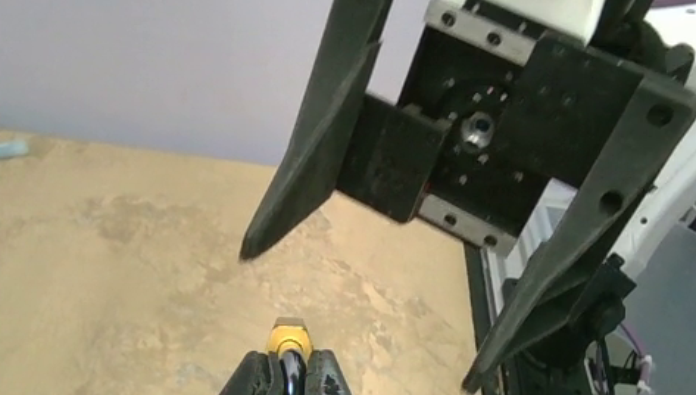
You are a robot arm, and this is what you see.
<question>Camera distance of point (58,327)? Answer in millimeters.</question>
<answer>592</answer>
<question>Point (411,114) or point (0,14): which one is farther away from the camera?</question>
<answer>point (0,14)</answer>
<question>How far back from the lens is point (222,80)? Answer in millimeters.</question>
<answer>803</answer>
<question>How far is point (365,326) from me, looking through this camera? Answer in millimeters.</question>
<answer>647</answer>
<question>Say how far point (208,99) is from point (222,80). Answer in millimeters.</question>
<answer>35</answer>
